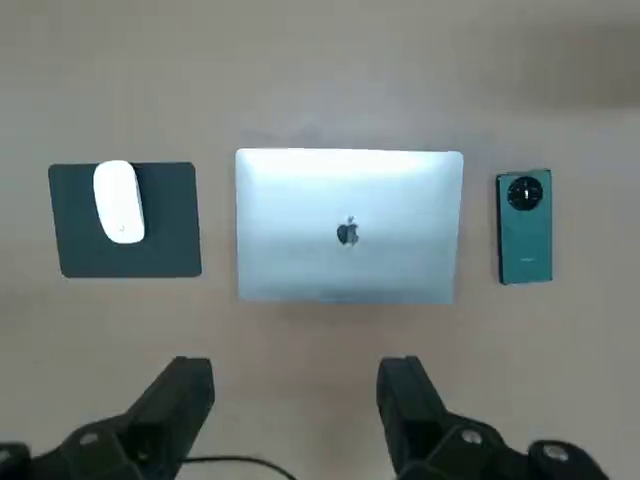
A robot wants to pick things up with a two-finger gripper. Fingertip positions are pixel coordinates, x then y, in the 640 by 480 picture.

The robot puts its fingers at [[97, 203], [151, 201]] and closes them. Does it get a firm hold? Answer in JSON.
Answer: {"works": true}

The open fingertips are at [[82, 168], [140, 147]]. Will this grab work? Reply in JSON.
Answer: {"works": false, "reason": "slips"}

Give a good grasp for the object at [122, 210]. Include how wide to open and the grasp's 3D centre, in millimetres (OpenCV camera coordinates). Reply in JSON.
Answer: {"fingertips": [[94, 203], [153, 187]], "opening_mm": 88, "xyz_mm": [-275, -67, 531]}

